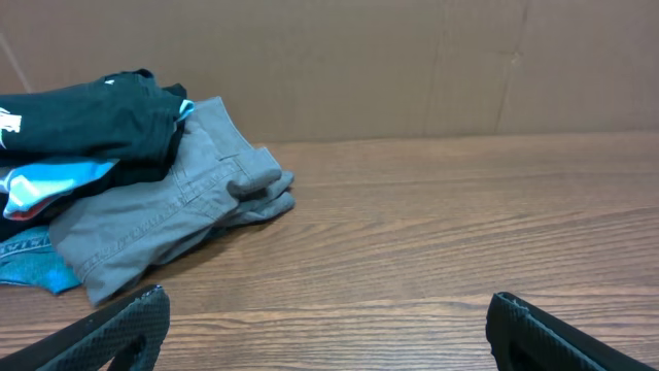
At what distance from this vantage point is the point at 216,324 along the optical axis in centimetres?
28.4

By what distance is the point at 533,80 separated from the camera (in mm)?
604

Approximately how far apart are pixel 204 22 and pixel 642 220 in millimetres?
652

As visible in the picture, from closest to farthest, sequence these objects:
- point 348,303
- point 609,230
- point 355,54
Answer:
point 348,303
point 609,230
point 355,54

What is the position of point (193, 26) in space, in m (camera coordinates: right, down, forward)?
(-0.210, -0.244, 0.507)

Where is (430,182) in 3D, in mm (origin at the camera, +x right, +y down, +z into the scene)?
(146, -5, 488)

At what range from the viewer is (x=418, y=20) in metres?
0.531

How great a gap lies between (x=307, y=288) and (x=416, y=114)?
416 millimetres

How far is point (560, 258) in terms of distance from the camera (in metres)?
0.351

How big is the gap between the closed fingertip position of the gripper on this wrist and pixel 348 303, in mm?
220

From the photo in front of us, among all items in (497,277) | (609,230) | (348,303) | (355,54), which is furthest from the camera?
(355,54)

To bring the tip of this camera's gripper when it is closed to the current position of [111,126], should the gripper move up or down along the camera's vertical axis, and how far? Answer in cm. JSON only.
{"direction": "up", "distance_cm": 8.7}

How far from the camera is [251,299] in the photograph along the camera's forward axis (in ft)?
1.005

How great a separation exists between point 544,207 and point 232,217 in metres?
0.391

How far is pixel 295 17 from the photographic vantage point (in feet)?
1.681

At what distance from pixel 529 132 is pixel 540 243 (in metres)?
0.368

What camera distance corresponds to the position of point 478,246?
367 millimetres

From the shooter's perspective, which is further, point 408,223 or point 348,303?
point 408,223

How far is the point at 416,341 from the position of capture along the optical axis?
0.884 ft

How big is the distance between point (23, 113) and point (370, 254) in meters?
0.339

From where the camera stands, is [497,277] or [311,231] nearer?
[497,277]

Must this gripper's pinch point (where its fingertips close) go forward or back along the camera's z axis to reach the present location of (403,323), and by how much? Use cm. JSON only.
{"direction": "forward", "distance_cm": 18.9}

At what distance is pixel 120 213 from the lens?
31.1 centimetres

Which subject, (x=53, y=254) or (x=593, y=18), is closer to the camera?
(x=53, y=254)

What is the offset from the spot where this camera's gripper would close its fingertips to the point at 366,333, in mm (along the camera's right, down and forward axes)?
(30, 88, 181)

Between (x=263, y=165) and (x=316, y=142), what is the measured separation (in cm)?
25.8

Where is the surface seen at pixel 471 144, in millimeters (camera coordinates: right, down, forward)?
(254, -75, 604)
